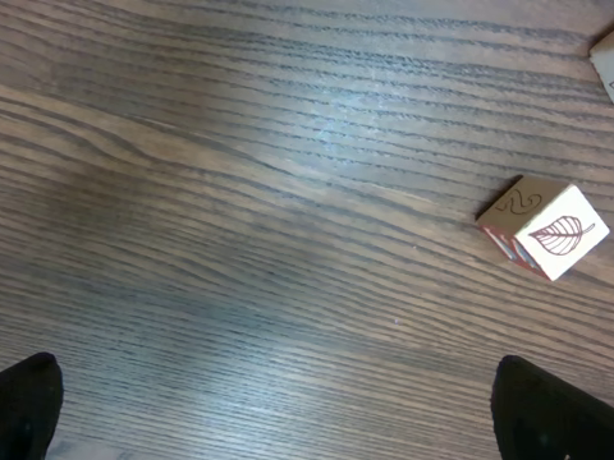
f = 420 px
10 cm forward along the gripper axis — would that still leave it short of the leaf block at pixel (546, 230)? (Y/N)
N
Is the leaf block at pixel (546, 230) on the gripper's line, within 5 cm? (Y/N)
N
